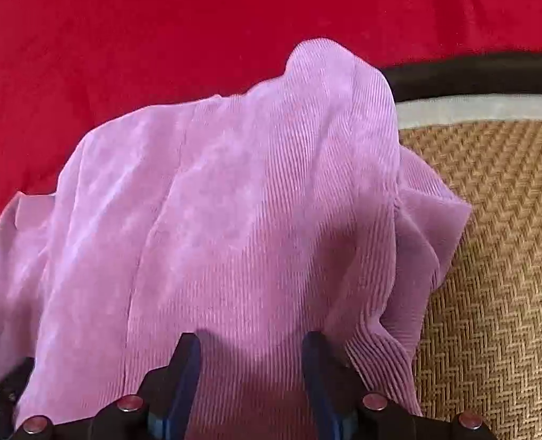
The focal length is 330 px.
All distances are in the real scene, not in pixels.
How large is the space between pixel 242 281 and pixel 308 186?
2.02 inches

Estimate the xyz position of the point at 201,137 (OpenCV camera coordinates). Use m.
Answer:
(-0.042, -0.052, 0.195)

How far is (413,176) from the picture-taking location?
0.169 metres

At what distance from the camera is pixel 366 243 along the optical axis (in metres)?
0.120

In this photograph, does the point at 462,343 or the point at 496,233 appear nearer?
the point at 462,343

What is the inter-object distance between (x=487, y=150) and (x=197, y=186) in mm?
182

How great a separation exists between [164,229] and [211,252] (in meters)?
0.032

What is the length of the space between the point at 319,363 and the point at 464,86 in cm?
25.9

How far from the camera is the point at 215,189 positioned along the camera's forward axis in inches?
6.26

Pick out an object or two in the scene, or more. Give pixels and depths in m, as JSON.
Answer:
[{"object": "garment", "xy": [221, 211], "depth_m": 0.148}]

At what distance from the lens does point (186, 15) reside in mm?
276

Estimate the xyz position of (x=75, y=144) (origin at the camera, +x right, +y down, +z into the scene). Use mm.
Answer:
(-248, -104, 360)

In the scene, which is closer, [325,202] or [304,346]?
[304,346]

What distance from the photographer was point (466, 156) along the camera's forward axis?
18.1 cm

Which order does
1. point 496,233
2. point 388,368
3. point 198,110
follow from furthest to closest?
1. point 198,110
2. point 496,233
3. point 388,368

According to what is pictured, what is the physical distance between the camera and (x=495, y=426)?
0.090 metres

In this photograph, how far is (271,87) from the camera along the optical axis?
19.7cm

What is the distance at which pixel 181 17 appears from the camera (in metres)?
0.279
